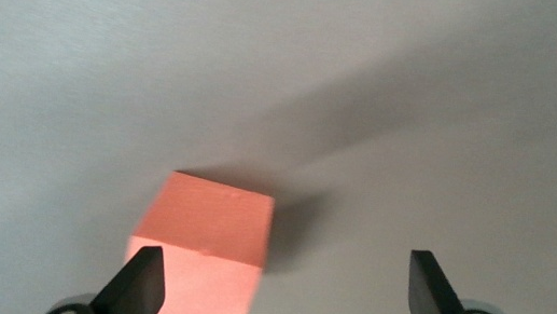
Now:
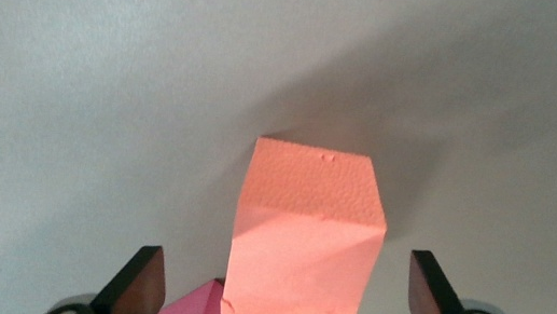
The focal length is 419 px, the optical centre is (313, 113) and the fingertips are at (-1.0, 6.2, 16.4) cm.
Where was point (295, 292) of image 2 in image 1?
out of view
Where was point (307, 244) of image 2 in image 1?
[192, 276]
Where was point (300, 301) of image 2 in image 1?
out of view
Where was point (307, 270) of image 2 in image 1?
[192, 298]
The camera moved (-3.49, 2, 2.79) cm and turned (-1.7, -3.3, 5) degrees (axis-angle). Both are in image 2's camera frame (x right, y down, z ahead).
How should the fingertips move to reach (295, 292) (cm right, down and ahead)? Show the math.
Match in image 1: out of view, so can't triangulate
Depth by eye: about 17.7 cm
Right of the camera = (x - centre x) * depth / focal length = (295 - 313) * 17.7 / 419 = -0.8 cm
Down from the camera = (y - centre y) * depth / focal length = (292 - 113) * 17.7 / 419 = 7.6 cm
Offset = (right, down, depth) - fingertips = (-0.8, 7.6, 17.7) - (-1.0, 6.2, 16.4) = (0.2, 1.4, 1.3) cm
Between the fingers? maybe
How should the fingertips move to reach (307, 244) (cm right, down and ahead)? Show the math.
Match in image 1: (192, 276)
Lens distortion: small
Without the rotation = (192, 276) rotated by (1.7, 3.3, -5) degrees = (233, 268)
Disparity in x = 233 - 307 = -74 px
Pixels from centre = 233 - 313 = -80 px
Depth = (focal length * move right - pixels from centre * move ahead) / disparity = (419 * (-3.49) - (-80) * 2.79) / (-74) = (-1462.31 - (-223.2)) / (-74) = -1239.11 / (-74) = 16.7 cm
Right of the camera = (x - centre x) * depth / focal length = (307 - 313) * 16.7 / 419 = -0.2 cm
Down from the camera = (y - centre y) * depth / focal length = (244 - 113) * 16.7 / 419 = 5.2 cm
Offset = (right, down, depth) - fingertips = (-0.2, 5.2, 16.7) - (-1.0, 6.2, 16.4) = (0.8, -1.0, 0.3) cm
Between the fingers? yes
